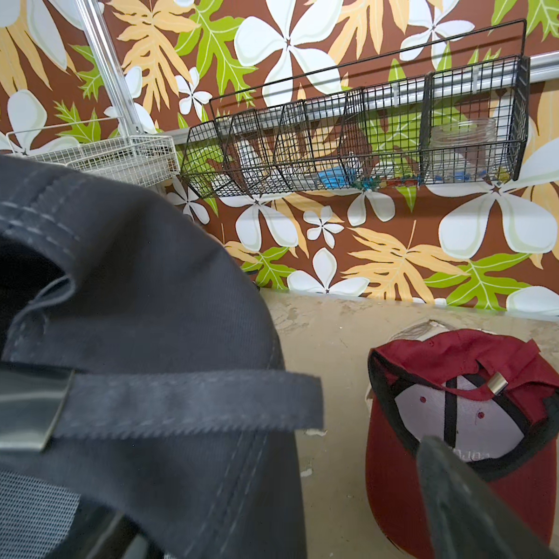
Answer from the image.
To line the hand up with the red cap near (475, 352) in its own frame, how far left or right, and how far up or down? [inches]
8.9 in right and 6.6 in down
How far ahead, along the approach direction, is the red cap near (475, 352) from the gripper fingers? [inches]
10.2 in
